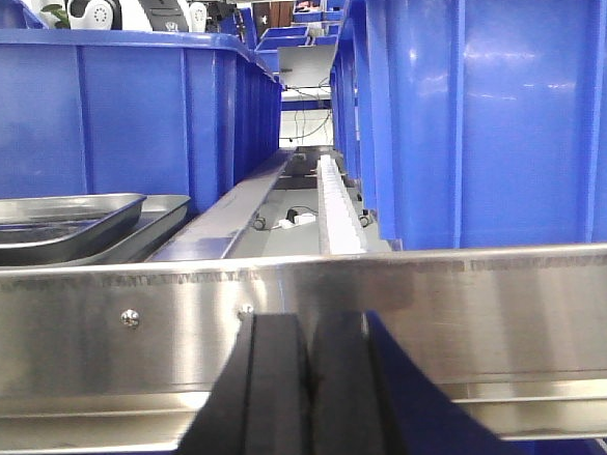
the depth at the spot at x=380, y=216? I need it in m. 0.342
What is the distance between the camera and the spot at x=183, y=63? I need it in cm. 47.0
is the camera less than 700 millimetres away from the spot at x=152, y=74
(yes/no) Yes.
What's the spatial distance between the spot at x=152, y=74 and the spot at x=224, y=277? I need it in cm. 29.8
